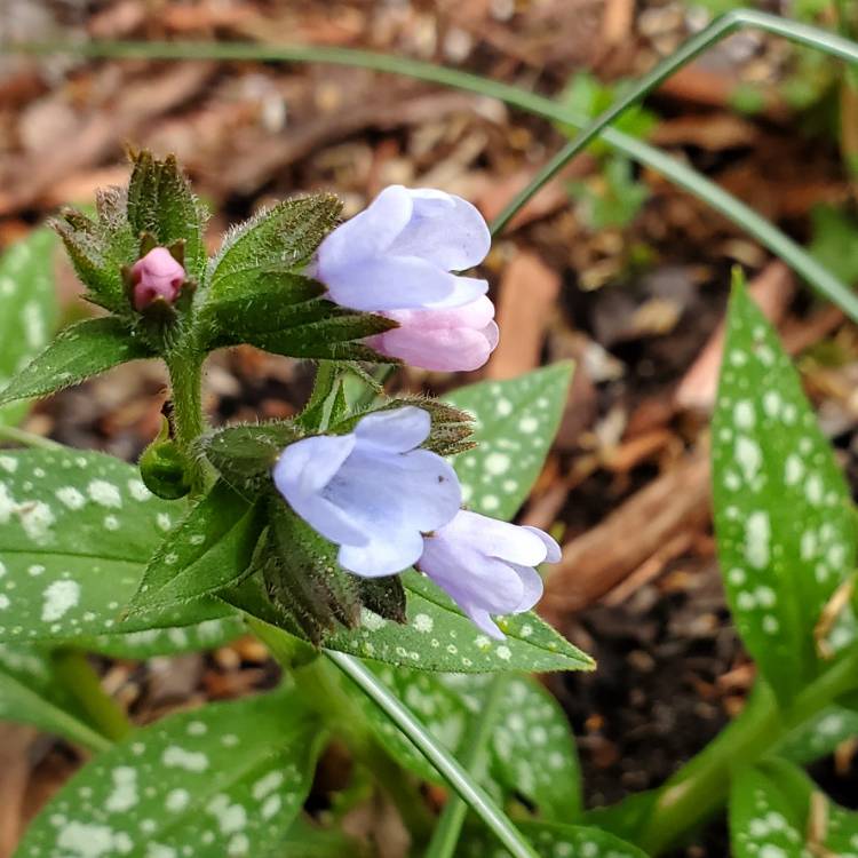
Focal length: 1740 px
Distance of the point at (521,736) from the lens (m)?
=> 0.187 m
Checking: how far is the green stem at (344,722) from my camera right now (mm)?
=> 170 mm
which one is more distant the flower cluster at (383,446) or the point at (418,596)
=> the point at (418,596)
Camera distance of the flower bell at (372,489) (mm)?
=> 125 mm
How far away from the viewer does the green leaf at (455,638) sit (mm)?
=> 144 mm
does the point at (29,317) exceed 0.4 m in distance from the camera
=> no
